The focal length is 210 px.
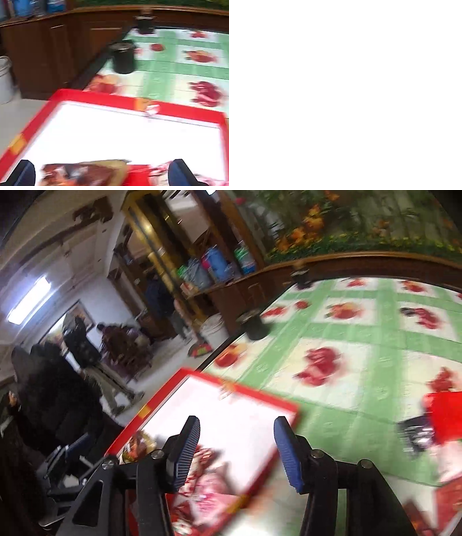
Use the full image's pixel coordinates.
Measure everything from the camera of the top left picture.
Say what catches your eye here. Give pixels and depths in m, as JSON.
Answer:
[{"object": "red-rimmed white tray", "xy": [227, 141], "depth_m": 0.237}, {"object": "black pot", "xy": [122, 55], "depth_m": 0.430}]

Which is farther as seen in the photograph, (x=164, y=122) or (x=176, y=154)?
(x=164, y=122)

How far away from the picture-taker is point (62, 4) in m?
1.417

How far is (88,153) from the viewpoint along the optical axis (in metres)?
0.251

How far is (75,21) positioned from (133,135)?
136.2 centimetres

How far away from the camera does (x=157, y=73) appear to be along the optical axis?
44.3cm

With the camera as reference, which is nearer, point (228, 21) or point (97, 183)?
point (97, 183)

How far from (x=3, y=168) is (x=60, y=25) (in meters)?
1.397

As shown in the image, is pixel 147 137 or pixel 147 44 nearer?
pixel 147 137

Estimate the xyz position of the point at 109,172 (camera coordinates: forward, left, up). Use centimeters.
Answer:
(16.7, 0.4, -6.7)

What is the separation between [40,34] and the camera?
140.6 centimetres

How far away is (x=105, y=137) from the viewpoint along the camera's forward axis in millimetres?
275

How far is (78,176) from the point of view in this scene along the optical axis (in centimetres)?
16.8

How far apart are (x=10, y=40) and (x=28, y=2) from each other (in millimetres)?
344

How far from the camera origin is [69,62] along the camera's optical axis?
1.608 m

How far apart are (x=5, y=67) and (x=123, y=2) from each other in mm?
1154

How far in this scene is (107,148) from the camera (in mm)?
258

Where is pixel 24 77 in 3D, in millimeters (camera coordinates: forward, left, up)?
(1662, 764, 136)
